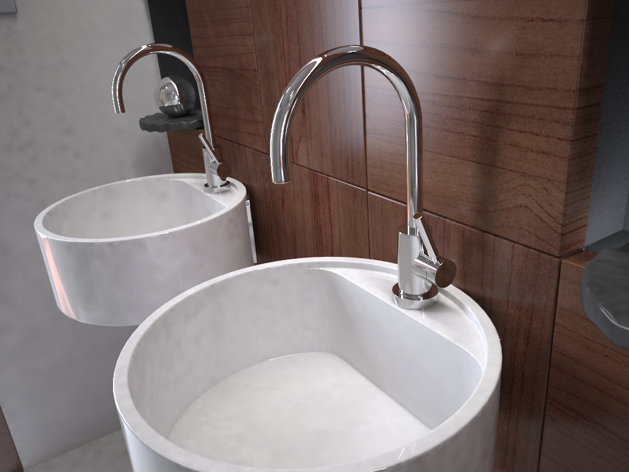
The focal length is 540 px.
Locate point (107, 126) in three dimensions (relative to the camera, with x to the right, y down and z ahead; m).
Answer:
(-0.56, -0.29, 1.47)

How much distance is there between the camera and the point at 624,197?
0.59 meters

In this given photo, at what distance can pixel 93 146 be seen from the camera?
1.47m

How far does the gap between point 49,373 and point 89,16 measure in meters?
1.00

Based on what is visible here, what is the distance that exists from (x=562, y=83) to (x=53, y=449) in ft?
5.69

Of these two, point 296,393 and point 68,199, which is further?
point 68,199

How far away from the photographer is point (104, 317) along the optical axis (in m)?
0.98

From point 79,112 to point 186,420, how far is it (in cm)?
101

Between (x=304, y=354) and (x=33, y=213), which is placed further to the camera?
(x=33, y=213)

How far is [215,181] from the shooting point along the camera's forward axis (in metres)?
1.16

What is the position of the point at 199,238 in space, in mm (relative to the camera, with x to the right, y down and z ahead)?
(-205, 5, 976)

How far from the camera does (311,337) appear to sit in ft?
2.73

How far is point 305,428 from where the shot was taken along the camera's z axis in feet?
2.27

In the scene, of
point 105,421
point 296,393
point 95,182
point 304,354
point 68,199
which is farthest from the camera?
point 105,421

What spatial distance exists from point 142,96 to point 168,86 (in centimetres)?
20

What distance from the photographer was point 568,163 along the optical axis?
0.51 m

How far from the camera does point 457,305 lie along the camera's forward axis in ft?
2.16

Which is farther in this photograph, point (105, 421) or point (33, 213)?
point (105, 421)

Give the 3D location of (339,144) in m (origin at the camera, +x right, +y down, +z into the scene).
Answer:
(0.04, -0.14, 0.82)

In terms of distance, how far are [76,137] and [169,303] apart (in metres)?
0.93

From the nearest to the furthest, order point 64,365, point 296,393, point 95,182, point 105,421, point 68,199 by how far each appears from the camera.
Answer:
1. point 296,393
2. point 68,199
3. point 95,182
4. point 64,365
5. point 105,421

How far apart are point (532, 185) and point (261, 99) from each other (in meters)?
0.59

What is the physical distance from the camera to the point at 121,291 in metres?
0.96
